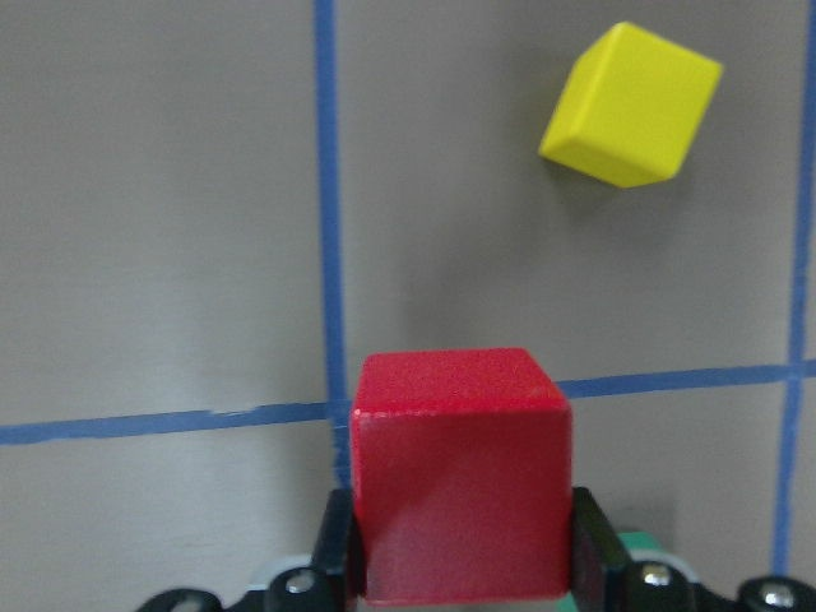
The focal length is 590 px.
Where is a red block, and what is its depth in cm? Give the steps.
Position in the image: (463, 432)
Edge pixels: (354, 480), (569, 472)
Size in the image = √((569 - 354)² + (480 - 472)²) = 215 px
Actual size ≈ 5.0 cm
Distance = focal length · actual size / size in the image = 590 · 5.0 / 215 = 13.7 cm
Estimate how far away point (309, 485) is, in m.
0.305
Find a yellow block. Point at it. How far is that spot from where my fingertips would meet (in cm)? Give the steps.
Where the fingertips would meet: at (457, 519), depth ≈ 16.0 cm
Yellow block: at (639, 92), depth ≈ 24.2 cm
Forward = object depth - fingertip depth = 24.2 - 16.0 = 8.2 cm
Right of the fingertips ≈ 8.1 cm
Down from the fingertips ≈ -14.6 cm
Total distance = √(forward² + right² + down²) = √(8.2² + 8.1² + (-14.6)²) = 18.6 cm
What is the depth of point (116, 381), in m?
0.287
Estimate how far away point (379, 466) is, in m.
0.137
